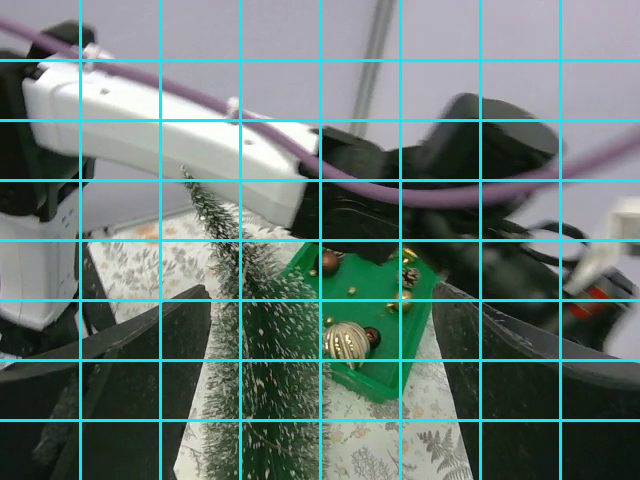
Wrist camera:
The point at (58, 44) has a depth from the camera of 252 mm.
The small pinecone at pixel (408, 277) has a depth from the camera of 725 mm.
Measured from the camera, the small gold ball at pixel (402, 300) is 682 mm away.
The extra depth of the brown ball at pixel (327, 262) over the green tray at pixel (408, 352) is 133 mm.
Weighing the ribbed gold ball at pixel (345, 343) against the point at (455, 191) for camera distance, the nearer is the point at (455, 191).
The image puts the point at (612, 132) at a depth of 588 mm.
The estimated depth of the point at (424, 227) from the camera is 275 mm.
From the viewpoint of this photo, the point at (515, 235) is 262 mm away.
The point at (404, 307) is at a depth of 681 mm.
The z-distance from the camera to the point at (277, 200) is 262 mm.
